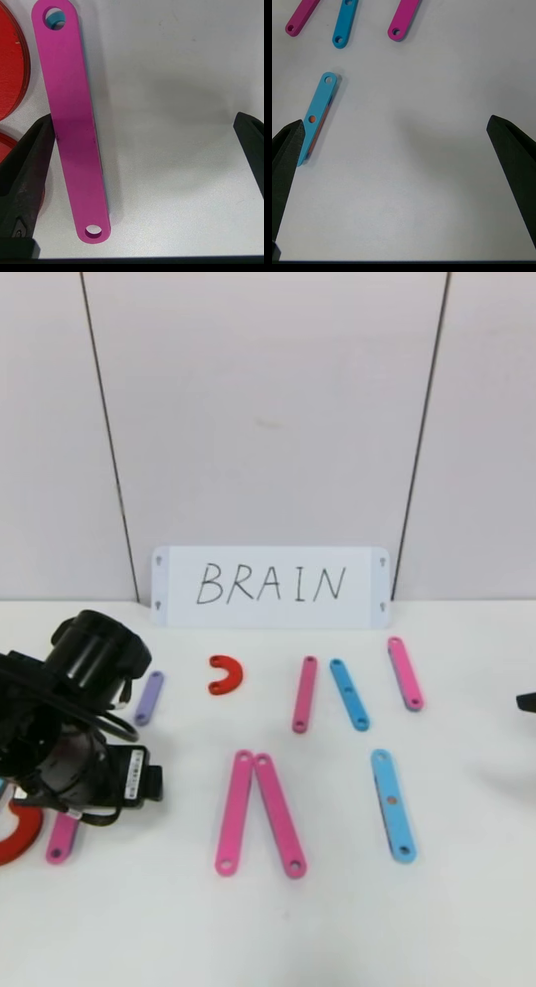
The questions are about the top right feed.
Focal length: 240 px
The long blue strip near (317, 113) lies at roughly 10.6 in from the camera.
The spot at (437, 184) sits 10.0 in from the camera.
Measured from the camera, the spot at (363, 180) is 10.4 in away.
